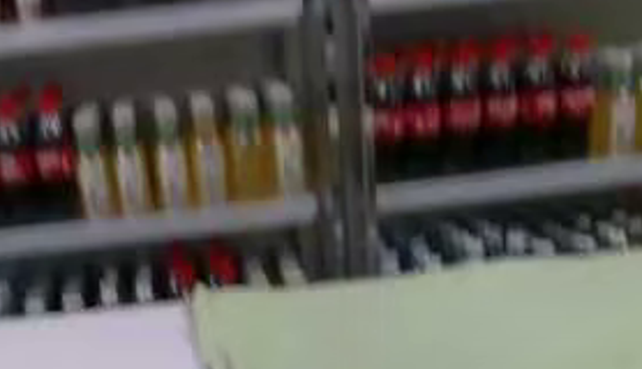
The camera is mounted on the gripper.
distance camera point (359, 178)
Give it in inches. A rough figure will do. 53 inches
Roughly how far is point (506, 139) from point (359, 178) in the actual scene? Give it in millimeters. 342 millimeters
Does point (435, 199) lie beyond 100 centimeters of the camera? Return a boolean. true
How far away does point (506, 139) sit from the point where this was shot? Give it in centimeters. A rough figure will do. 153 centimeters
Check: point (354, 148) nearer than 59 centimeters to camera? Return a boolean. false
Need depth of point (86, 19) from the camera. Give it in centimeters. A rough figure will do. 131 centimeters
